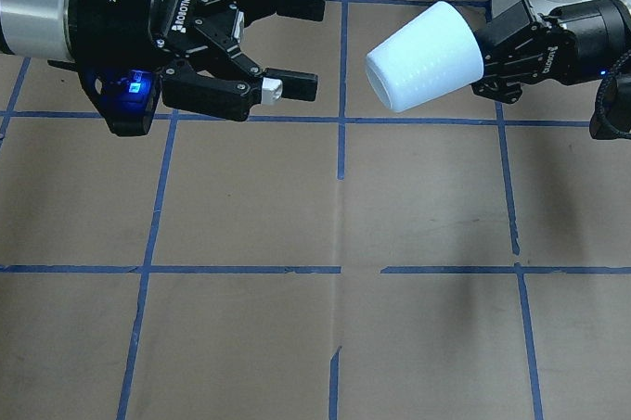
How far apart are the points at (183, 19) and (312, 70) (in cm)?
54.6
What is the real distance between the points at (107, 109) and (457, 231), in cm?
50.5
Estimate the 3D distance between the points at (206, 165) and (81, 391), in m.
0.328
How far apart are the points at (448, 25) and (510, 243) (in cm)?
41.9
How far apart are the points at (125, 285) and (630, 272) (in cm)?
66.4
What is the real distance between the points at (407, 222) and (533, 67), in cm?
34.3
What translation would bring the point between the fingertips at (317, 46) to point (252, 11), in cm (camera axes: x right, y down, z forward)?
-5.3, -3.1, 1.5
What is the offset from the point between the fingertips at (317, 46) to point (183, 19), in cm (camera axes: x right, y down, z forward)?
-9.5, -1.4, -2.8
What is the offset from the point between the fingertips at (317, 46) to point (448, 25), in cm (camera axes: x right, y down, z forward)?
10.5, -2.7, 4.7
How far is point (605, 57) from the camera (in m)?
0.586
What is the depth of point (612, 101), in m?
0.556
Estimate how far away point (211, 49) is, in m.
0.461
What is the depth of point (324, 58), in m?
1.028
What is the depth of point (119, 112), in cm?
51.1
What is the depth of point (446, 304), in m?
0.833
